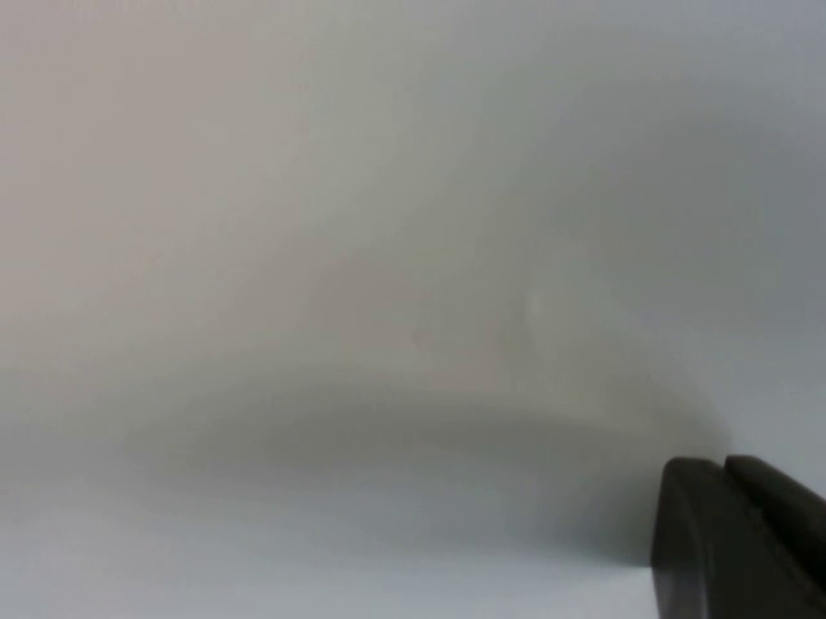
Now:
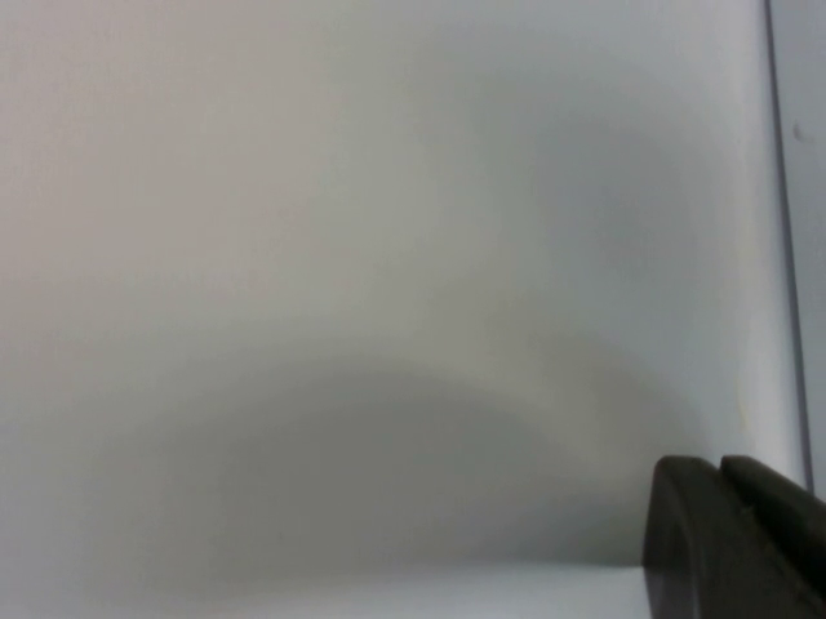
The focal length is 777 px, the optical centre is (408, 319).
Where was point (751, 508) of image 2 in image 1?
on the gripper
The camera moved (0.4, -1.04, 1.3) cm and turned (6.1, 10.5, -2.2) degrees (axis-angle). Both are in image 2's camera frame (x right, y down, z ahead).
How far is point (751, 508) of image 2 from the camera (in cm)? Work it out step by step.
In image 1: it moves with the camera, so can't triangulate
Depth ~ 9.4 cm
